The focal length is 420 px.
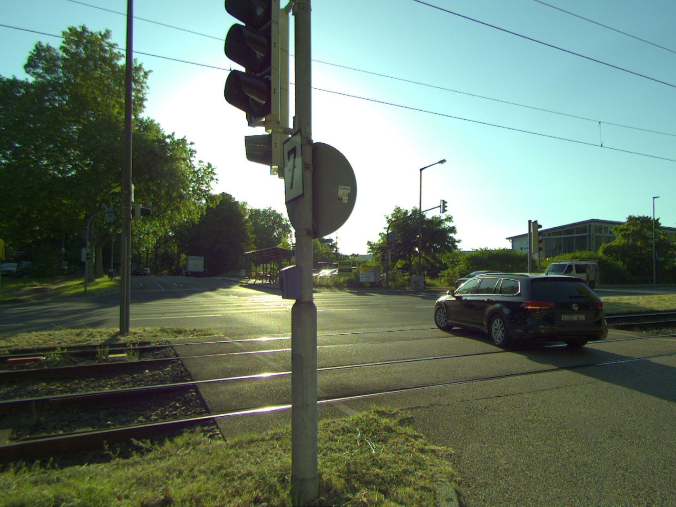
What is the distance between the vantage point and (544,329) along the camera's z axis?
7.28m

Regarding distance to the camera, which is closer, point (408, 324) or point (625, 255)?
point (408, 324)

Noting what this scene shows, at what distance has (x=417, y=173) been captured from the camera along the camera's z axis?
119ft

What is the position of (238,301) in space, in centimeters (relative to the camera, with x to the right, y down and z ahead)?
(-461, 216, 1908)

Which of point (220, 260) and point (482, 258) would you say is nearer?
point (482, 258)

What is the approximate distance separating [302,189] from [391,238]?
118 ft

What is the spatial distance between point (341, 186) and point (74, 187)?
33.3 meters

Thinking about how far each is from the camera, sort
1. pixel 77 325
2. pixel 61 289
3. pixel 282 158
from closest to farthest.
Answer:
pixel 282 158
pixel 77 325
pixel 61 289

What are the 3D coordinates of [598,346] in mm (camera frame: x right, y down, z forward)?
(4880, 1681, 8011)

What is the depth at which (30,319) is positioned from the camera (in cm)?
1254

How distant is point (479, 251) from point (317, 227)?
42319mm

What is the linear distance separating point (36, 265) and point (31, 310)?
32026 millimetres

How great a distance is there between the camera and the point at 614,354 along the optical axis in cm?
739

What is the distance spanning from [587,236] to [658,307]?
2530 inches

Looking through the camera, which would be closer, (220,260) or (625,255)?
(625,255)

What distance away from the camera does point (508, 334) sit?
794 centimetres

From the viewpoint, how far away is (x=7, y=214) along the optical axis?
29.9m

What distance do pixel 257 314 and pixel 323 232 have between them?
11642 mm

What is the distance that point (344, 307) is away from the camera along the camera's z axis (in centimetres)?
1599

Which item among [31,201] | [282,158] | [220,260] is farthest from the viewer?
[220,260]

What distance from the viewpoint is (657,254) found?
2239 inches

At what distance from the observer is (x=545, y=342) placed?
849 centimetres

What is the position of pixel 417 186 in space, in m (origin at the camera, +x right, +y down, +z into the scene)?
(6.78, -5.51, 36.21)
